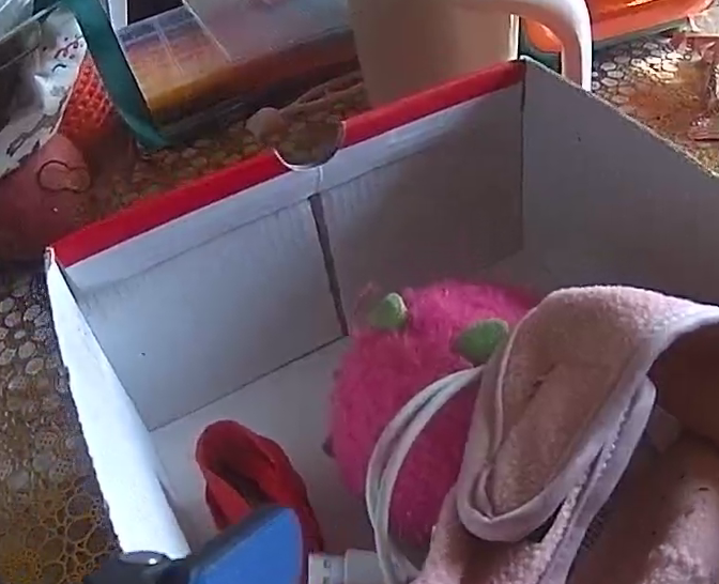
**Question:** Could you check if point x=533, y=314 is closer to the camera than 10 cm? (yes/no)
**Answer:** no

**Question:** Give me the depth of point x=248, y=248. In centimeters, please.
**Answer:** 30.0 cm

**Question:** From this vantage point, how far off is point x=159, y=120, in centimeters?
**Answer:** 49.3 cm

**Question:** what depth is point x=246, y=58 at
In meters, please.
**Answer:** 0.490 m

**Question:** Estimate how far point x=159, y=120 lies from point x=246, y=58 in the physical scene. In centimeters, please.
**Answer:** 6.7 cm

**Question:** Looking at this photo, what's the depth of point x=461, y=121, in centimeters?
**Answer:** 31.4 cm

